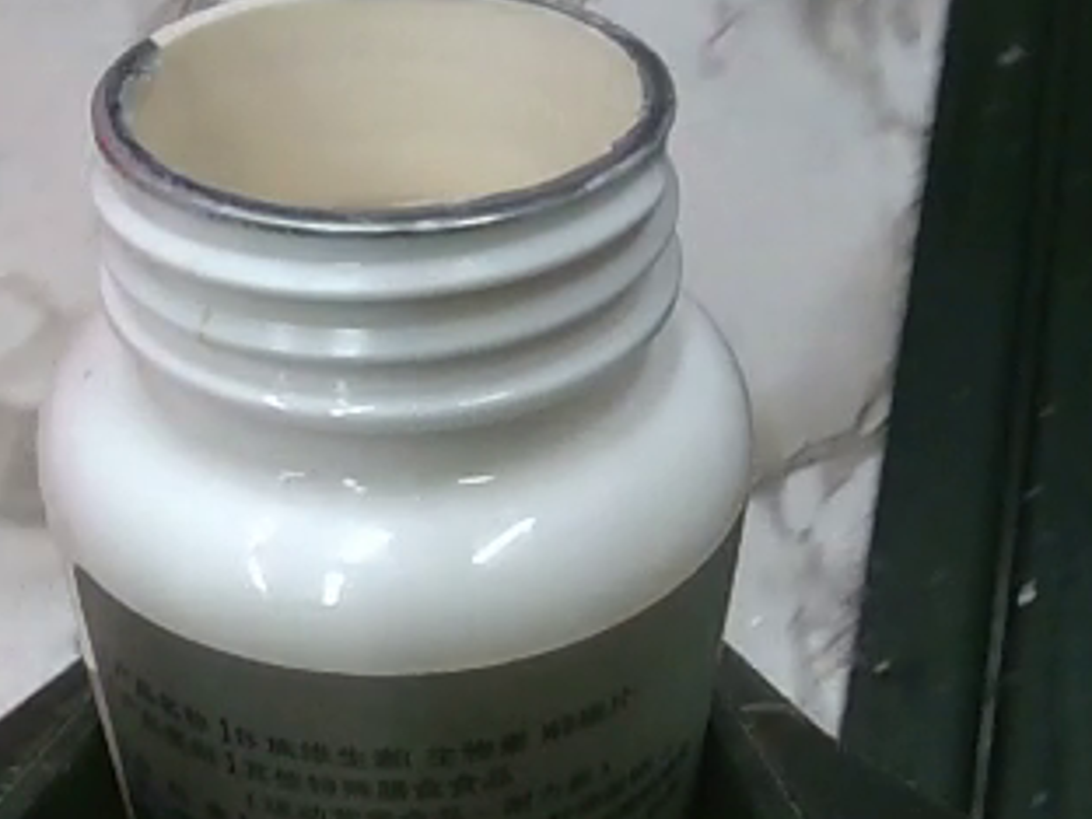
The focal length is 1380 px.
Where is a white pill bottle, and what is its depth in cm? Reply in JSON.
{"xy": [397, 453], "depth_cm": 7.8}
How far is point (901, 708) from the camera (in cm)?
31.6
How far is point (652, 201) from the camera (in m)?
0.08
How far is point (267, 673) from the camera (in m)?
0.08
